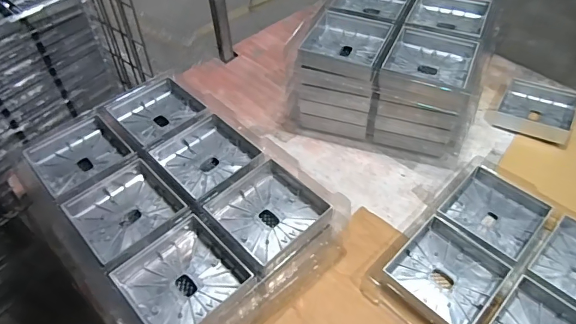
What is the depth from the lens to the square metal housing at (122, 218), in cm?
62.9
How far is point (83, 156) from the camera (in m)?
0.679
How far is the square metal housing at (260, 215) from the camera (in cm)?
61.6
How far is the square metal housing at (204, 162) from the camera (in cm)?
68.9
